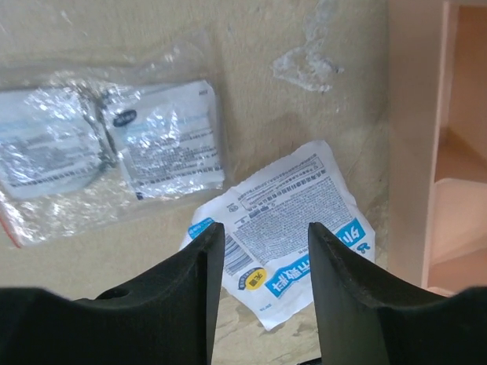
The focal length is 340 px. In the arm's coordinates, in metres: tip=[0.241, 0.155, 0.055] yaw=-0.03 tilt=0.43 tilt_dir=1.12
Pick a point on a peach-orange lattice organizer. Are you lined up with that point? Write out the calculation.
Peach-orange lattice organizer: pixel (481, 157)
Going straight down, the gripper lands at: (255, 194)
Gap right in the picture ≈ 0.109 m
Gap up in the picture ≈ 0.021 m
Picture right, in the arm's axes = (cos(yaw), sin(yaw)) = (cos(-0.03), sin(-0.03)) = (1.000, -0.030)
Picture up, in the arm's axes = (-sin(yaw), cos(yaw)) = (0.030, 1.000)
Move = gap right × picture right + gap up × picture up = 0.109 × (1.000, -0.030) + 0.021 × (0.030, 1.000) = (0.110, 0.018) m
Goal = tip + move = (0.241, 0.155) + (0.110, 0.018) = (0.351, 0.173) m
Length of the move = √(0.110² + 0.018²) = 0.111 m
Lined up (within 0.02 m)? 0.111 ≥ 0.02, so no
